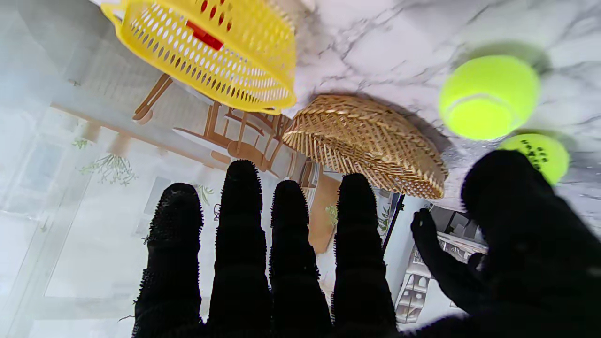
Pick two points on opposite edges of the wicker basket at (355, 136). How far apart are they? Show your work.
True size ≈ 24.9 cm
Edges: (297, 114), (447, 171)
Apparent size = √((447 - 297)² + (171 - 114)²) = 160 px
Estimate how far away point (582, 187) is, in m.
0.371
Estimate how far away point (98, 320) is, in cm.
56.2
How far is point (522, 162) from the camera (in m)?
0.064
